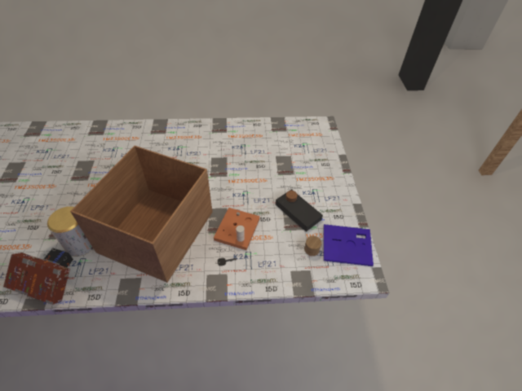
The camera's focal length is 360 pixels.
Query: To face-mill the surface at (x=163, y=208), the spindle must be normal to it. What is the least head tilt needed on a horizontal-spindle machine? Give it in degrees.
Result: 90
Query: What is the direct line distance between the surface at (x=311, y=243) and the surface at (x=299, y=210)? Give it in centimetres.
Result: 11
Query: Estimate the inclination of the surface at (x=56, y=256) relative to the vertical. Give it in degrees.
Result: 90
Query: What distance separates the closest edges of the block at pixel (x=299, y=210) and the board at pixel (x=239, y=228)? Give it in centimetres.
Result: 6
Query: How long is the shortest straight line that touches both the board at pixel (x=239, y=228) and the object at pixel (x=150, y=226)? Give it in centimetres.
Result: 4
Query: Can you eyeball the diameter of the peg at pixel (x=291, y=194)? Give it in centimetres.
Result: 3
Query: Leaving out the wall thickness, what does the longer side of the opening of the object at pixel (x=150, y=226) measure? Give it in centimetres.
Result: 22
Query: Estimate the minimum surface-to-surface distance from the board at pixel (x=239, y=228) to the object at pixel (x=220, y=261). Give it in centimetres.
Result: 3
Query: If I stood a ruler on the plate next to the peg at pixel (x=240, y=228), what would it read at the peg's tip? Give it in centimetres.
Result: 4
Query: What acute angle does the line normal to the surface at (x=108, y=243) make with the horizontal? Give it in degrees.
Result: 0
